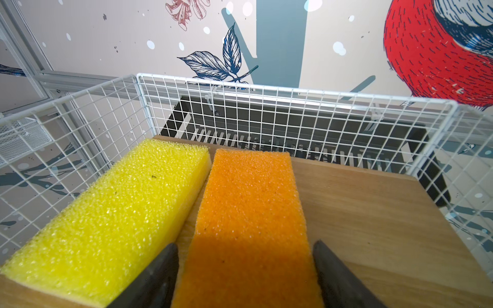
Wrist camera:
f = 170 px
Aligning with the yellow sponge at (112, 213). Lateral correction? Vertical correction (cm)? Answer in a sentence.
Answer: Jog 8.2 centimetres to the left and 0.6 centimetres up.
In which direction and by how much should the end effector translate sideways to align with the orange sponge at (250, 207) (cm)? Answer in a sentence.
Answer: That's 0.5 centimetres to the right.
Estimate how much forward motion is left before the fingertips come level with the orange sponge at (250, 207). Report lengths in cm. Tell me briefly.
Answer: Roughly 2.6 centimetres ahead of the tips.
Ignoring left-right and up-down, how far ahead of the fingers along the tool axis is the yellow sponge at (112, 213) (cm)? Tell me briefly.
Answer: About 2.0 centimetres.
